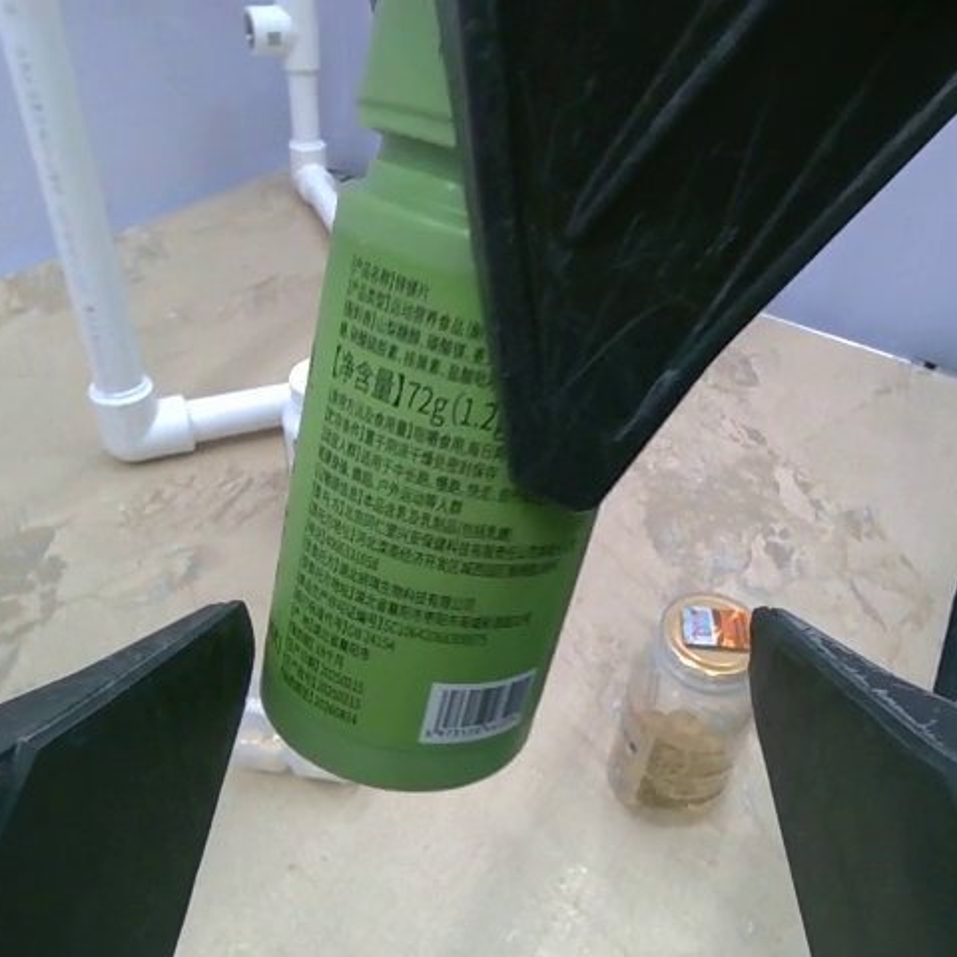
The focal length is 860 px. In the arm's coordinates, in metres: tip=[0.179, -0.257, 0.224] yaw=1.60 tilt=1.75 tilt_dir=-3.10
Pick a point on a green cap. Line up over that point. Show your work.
Green cap: pixel (401, 100)
Where the gripper would land: (496, 624)
Gap right in the picture ≈ -0.015 m
Gap up in the picture ≈ 0.007 m
Picture right, in the arm's axes = (cos(yaw), sin(yaw)) = (cos(1.60), sin(1.60)) = (-0.029, 1.000)
Picture up, in the arm's axes = (-sin(yaw), cos(yaw)) = (-1.000, -0.029)
Move = gap right × picture right + gap up × picture up = -0.015 × (-0.029, 1.000) + 0.007 × (-1.000, -0.029) = (-0.007, -0.015) m
New position = tip + move = (0.179, -0.257) + (-0.007, -0.015) = (0.172, -0.272) m
Length of the move = √((-0.007)² + (-0.015)²) = 0.017 m
Lined up before moving (within 0.02 m)? 0.017 < 0.02, so yes
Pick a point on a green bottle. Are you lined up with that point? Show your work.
Green bottle: pixel (431, 563)
Where the gripper would land: (496, 624)
Gap right in the picture ≈ -0.009 m
Gap up in the picture ≈ -0.013 m (as if seen from straight overhead; perspective puts the point's pixel above the landing spot)
Picture right, in the arm's axes = (cos(yaw), sin(yaw)) = (cos(1.60), sin(1.60)) = (-0.029, 1.000)
Picture up, in the arm's axes = (-sin(yaw), cos(yaw)) = (-1.000, -0.029)
Move = gap right × picture right + gap up × picture up = -0.009 × (-0.029, 1.000) + (-0.013) × (-1.000, -0.029) = (0.013, -0.009) m
New position = tip + move = (0.179, -0.257) + (0.013, -0.009) = (0.192, -0.266) m
Length of the move = √(0.013² + (-0.009)²) = 0.016 m
Lined up (within 0.02 m)? 0.016 < 0.02, so yes
